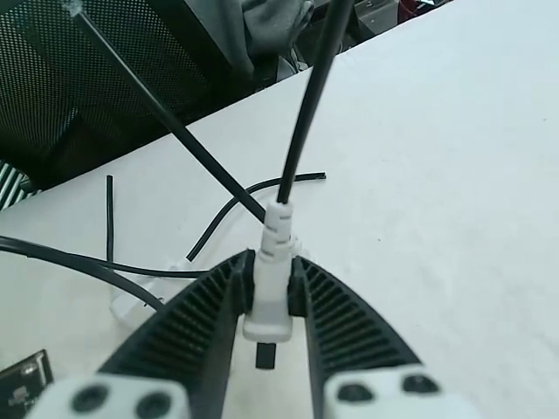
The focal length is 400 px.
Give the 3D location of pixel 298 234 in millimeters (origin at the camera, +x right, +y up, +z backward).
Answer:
(16, -20, -260)

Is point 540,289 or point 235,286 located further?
point 540,289

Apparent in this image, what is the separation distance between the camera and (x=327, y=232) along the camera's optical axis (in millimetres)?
251

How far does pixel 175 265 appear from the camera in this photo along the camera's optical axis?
0.285 m

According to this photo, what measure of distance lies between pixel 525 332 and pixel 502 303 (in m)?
0.016

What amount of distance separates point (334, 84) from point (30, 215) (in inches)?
13.17

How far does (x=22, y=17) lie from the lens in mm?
389

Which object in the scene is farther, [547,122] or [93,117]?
[93,117]

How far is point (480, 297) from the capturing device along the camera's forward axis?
19.3cm

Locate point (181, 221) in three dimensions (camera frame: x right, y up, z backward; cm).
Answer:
(-7.4, -1.3, -31.3)

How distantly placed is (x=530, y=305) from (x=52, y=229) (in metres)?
0.384

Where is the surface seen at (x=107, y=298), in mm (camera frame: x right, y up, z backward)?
(-123, -69, -295)

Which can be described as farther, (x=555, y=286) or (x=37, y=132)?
(x=37, y=132)

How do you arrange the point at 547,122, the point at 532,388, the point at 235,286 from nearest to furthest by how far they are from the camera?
the point at 235,286 → the point at 532,388 → the point at 547,122

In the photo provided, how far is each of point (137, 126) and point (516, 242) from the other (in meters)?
0.473

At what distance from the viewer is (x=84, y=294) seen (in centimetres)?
30.8

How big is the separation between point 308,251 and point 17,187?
0.675 m

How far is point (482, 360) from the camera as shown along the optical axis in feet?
0.581

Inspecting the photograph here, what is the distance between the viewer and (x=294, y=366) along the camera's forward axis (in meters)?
0.209

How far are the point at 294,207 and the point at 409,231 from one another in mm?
79

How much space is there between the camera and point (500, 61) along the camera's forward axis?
0.923 ft

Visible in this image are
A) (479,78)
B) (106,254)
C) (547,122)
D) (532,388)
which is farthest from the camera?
(106,254)

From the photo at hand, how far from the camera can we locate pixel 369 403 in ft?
0.234
